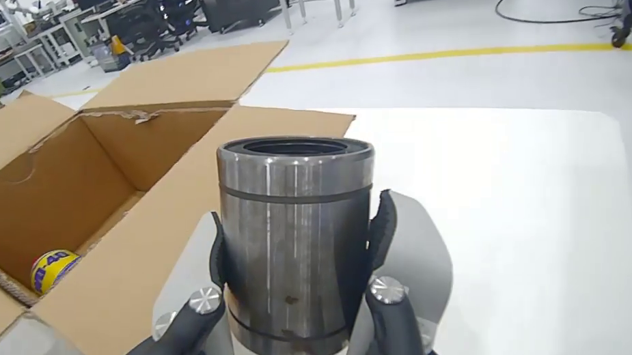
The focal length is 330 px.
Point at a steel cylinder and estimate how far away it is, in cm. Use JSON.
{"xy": [294, 237], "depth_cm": 9.6}
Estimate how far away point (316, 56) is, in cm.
267.7
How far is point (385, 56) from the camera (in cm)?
226.9
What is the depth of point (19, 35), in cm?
491.8
